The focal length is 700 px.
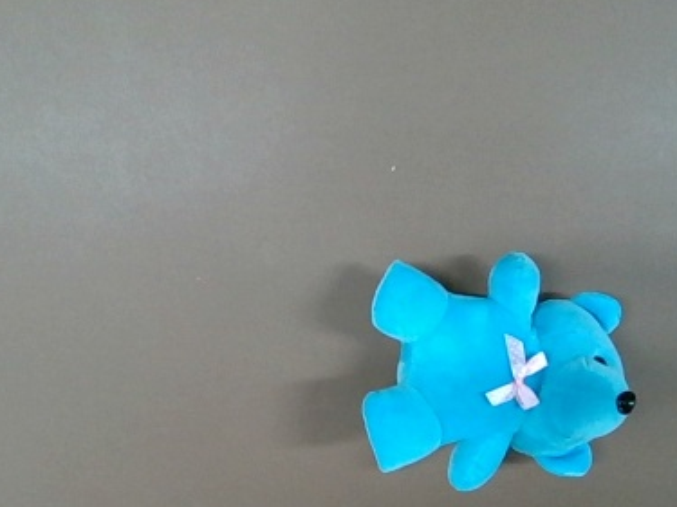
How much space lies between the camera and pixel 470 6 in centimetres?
52.4

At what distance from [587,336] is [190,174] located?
314mm

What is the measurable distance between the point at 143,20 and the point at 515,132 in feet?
0.938

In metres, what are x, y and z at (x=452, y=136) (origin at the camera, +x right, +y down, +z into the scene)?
(0.083, -0.086, 0.532)

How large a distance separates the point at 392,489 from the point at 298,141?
289mm

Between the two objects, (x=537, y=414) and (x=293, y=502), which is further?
(x=293, y=502)

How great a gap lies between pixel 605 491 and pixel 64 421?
1.447 ft

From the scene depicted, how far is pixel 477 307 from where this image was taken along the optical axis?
497mm

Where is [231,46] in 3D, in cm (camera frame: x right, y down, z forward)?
(-7.9, -15.2, 52.6)

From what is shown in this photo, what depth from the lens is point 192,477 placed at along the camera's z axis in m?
0.557

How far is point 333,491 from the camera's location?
0.557 m

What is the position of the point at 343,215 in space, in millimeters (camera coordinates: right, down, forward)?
(3, -28, 537)

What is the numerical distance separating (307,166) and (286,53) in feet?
0.274

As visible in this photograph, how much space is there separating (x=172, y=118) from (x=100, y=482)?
0.989ft

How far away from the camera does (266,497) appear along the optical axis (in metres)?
0.558

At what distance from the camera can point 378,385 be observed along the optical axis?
0.572 meters

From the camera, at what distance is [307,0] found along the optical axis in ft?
1.715

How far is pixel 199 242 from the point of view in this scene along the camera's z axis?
0.539 metres

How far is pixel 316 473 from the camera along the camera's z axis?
1.824 ft
